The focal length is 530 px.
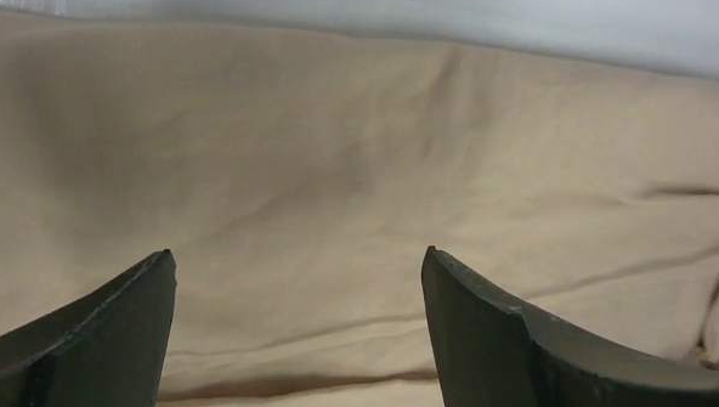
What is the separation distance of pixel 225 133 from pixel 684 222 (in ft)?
0.765

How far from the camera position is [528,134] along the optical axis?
21.2 cm

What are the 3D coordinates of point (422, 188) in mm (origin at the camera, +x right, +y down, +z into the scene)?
(23, -6, 203)

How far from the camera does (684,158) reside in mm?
255

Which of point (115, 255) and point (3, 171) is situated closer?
point (3, 171)

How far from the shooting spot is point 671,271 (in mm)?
288

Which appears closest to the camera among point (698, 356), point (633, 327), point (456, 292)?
point (456, 292)

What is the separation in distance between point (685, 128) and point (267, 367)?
0.210 m

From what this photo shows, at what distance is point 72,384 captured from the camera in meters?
0.077

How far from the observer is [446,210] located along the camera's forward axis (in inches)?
8.32

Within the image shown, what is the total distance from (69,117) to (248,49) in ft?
0.182

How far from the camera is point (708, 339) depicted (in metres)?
0.328

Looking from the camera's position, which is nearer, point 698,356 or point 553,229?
point 553,229

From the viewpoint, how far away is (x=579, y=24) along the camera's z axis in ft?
0.661

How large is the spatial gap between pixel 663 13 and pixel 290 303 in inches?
7.22

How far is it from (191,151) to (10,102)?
5.1 centimetres

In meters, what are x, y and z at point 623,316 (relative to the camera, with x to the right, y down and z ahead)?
(0.136, 0.059, 0.287)

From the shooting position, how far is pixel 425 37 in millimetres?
178

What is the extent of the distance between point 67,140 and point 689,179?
0.875ft

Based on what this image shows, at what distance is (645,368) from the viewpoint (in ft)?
0.237

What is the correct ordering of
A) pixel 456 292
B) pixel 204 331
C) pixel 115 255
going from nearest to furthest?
pixel 456 292
pixel 115 255
pixel 204 331

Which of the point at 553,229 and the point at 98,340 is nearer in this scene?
the point at 98,340

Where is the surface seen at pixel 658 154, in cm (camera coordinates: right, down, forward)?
(13.2, -2.2, 24.7)
